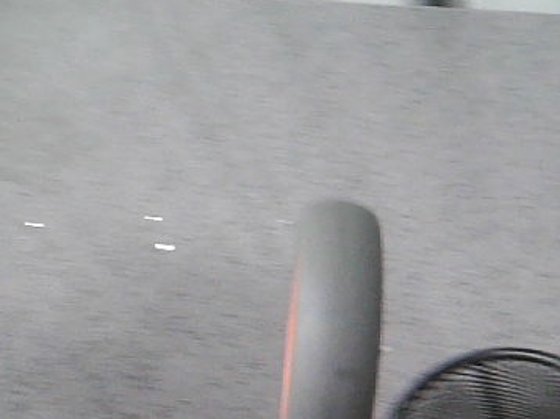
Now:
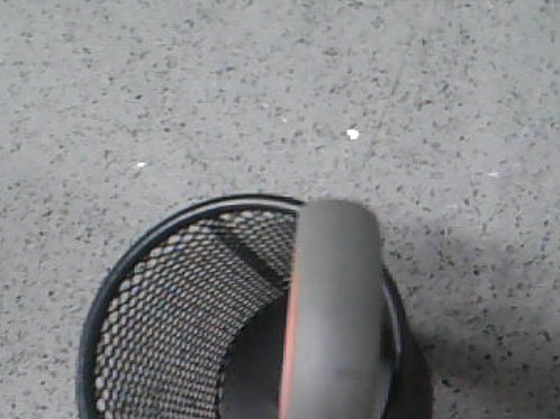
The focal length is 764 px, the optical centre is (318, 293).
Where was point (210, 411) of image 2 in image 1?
out of view
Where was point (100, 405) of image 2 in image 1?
out of view
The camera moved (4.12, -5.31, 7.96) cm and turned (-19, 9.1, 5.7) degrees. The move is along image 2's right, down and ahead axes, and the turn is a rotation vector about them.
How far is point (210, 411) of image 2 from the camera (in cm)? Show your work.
Same point in image 1: out of view, so can't triangulate
Depth by eye: about 27.8 cm
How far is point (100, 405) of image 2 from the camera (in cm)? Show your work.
Same point in image 1: out of view, so can't triangulate
Depth by eye: about 20.4 cm
